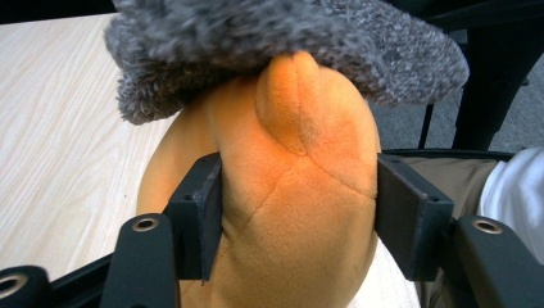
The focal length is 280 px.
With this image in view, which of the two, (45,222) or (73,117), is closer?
(45,222)

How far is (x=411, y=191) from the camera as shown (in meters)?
0.072

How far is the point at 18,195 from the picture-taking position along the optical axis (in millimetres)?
236

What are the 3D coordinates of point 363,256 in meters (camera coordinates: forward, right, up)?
(0.088, 0.029, -0.032)

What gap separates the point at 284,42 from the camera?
0.257 feet

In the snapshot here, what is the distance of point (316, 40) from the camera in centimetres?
8.0

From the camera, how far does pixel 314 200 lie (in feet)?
0.263

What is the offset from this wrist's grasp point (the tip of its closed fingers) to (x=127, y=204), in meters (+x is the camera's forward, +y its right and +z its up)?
(0.106, -0.124, -0.032)

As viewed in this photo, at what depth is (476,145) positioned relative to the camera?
461 mm

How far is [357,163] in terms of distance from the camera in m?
0.083

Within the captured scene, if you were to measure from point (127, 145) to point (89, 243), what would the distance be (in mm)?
91

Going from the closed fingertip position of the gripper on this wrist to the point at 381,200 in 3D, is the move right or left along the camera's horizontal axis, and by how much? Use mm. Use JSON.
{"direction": "right", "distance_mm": 24}

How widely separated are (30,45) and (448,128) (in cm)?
120.5

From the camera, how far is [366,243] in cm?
8.7

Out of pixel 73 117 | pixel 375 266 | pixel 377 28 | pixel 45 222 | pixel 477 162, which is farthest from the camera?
pixel 477 162

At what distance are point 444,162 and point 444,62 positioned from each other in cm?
27.2

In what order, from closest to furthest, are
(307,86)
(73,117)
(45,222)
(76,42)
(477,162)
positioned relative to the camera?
(307,86) → (45,222) → (73,117) → (477,162) → (76,42)

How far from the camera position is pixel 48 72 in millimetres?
350

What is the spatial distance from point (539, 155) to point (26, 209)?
0.491m

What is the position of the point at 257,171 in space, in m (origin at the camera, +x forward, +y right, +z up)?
(0.080, -0.004, -0.005)

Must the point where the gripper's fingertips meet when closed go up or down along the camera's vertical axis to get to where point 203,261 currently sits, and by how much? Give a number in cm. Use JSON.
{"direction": "down", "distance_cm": 2.0}

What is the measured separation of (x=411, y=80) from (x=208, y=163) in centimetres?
9.0

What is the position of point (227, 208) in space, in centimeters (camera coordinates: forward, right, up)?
(8.5, -1.3, -1.6)

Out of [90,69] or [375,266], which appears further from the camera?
[90,69]

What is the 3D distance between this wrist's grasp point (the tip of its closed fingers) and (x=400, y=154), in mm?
329
